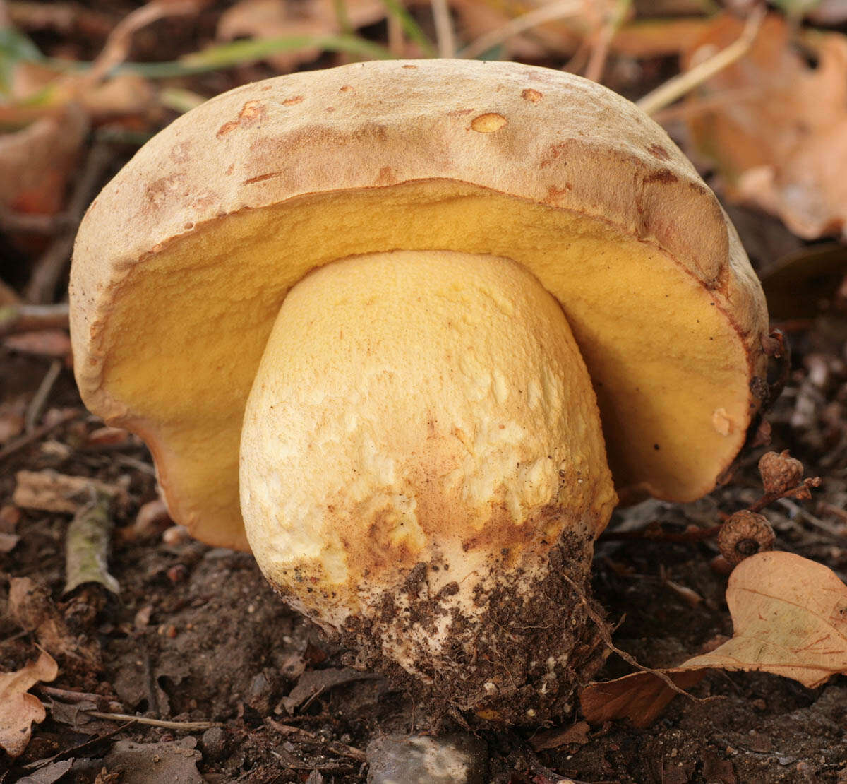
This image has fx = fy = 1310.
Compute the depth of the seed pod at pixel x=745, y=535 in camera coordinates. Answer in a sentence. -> The picture puts the seed pod at pixel x=745, y=535 at a depth of 23.7 cm.
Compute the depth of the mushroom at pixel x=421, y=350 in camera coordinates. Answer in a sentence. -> The camera depth at the mushroom at pixel x=421, y=350 is 21.9 cm.
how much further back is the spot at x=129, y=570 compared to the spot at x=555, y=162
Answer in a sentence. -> The offset in depth of the spot at x=129, y=570 relative to the spot at x=555, y=162 is 7.6 cm.
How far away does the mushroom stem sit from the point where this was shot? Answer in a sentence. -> The depth of the mushroom stem is 21.5 cm.
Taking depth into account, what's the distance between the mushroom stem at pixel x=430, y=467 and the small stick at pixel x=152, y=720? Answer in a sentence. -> A string stretched from the mushroom stem at pixel x=430, y=467 to the small stick at pixel x=152, y=720 would measure 7.1 cm.
